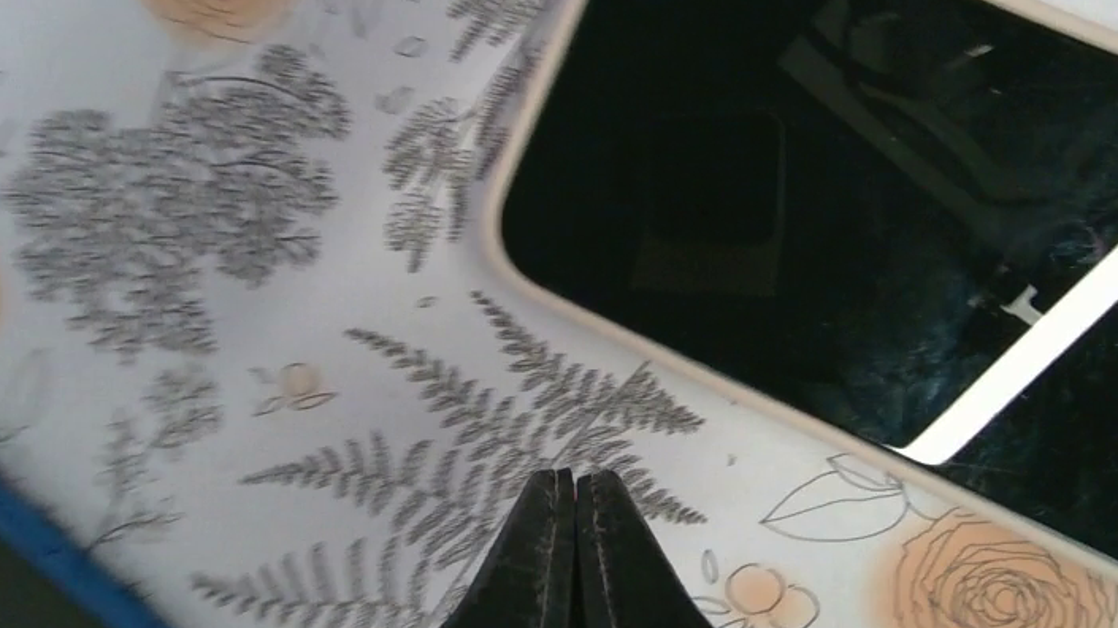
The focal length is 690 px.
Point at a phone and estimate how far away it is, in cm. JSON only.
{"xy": [860, 178], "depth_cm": 10.8}
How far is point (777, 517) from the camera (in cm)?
12.9
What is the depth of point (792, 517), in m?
0.128
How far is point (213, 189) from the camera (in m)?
0.141
